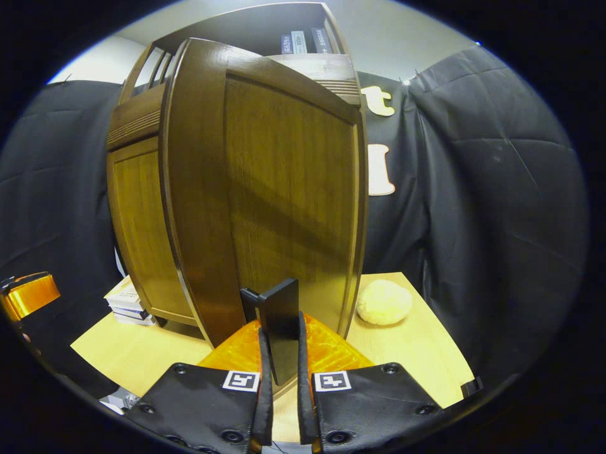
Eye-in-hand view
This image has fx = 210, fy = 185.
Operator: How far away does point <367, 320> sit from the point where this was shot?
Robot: about 53.2 cm
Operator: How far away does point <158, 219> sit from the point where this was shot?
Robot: about 34.2 cm
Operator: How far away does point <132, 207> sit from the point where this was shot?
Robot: about 33.7 cm
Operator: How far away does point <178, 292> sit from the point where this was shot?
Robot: about 40.5 cm
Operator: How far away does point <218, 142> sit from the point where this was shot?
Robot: about 11.5 cm
